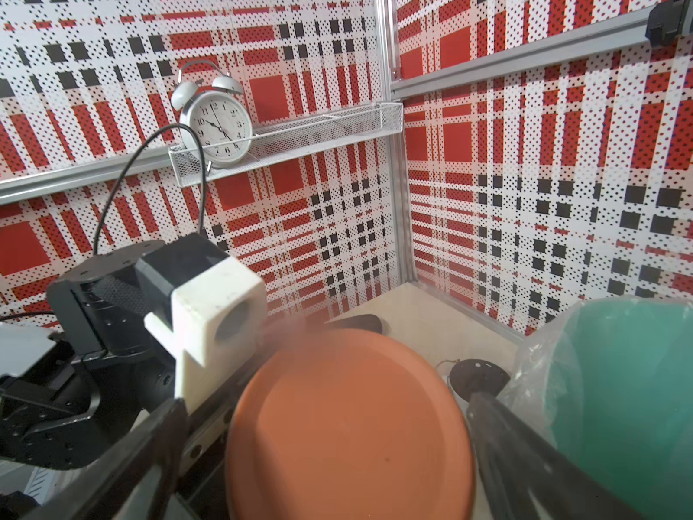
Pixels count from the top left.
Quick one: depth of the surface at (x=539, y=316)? 0.596 m
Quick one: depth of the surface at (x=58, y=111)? 0.411 m
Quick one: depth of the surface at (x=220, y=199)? 0.572 m
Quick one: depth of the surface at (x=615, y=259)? 0.458 m
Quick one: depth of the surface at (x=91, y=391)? 0.180 m
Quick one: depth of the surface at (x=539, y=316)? 0.596 m
